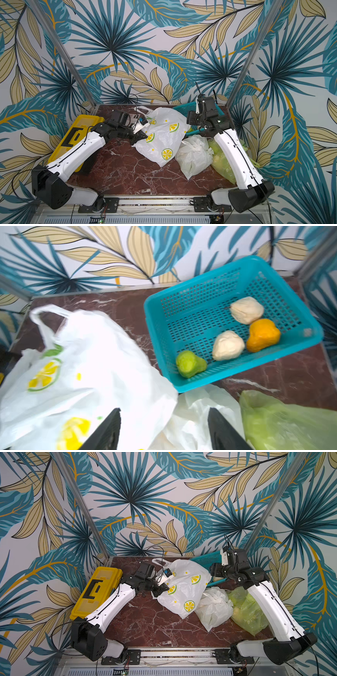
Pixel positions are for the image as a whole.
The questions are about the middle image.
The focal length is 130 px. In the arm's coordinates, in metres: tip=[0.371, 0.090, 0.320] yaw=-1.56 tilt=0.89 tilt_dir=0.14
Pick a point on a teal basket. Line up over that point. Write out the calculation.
Teal basket: at (283, 354)
Where the gripper would land: (181, 405)
Gap right in the image ≈ 0.220 m
Gap up in the image ≈ 0.095 m
Image right, in the arm's axes = (cos(yaw), sin(yaw)) = (cos(-1.56), sin(-1.56)) = (0.011, -1.000)
Image up, in the arm's axes = (-sin(yaw), cos(yaw)) = (1.000, 0.011)
Move = gap right · image right + gap up · image up = 0.220 · (0.011, -1.000) + 0.095 · (1.000, 0.011) = (0.097, -0.219) m
Goal = tip + move = (0.371, 0.090) + (0.097, -0.219) = (0.468, -0.129) m
Length of the move = √(0.097² + (-0.219)²) = 0.240 m
Already lined up (within 0.02 m)? 0.240 ≥ 0.02, so no
